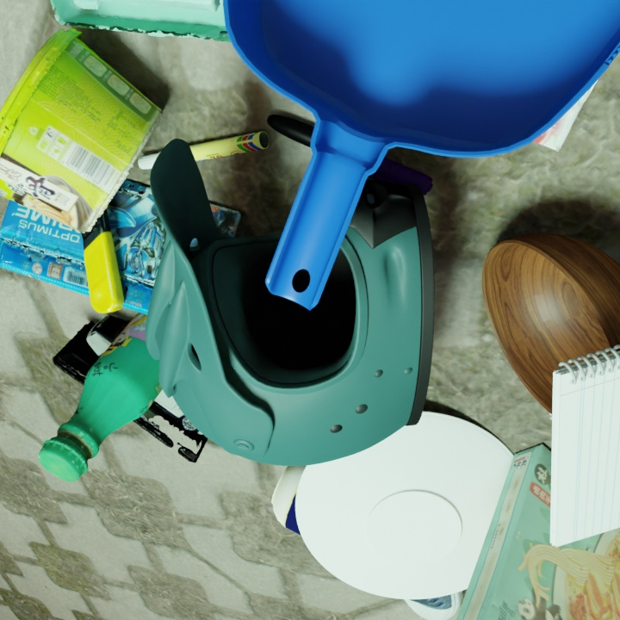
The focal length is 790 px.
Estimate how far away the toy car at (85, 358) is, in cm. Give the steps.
Edges: (71, 338), (207, 442)
True size ≈ 18.8 cm
Apparent size = √((207 - 71)² + (442 - 338)²) = 171 px
Distance = focal length · true size / apparent size = 790 · 18.8 / 171 = 86.9 cm
